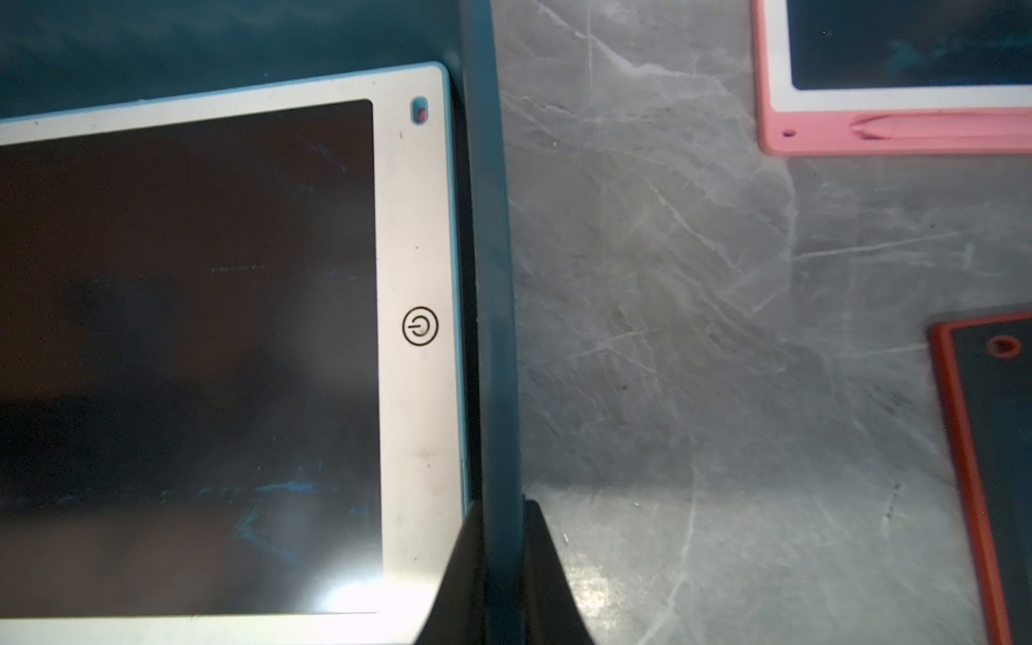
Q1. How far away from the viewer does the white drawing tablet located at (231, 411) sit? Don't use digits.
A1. thirteen centimetres

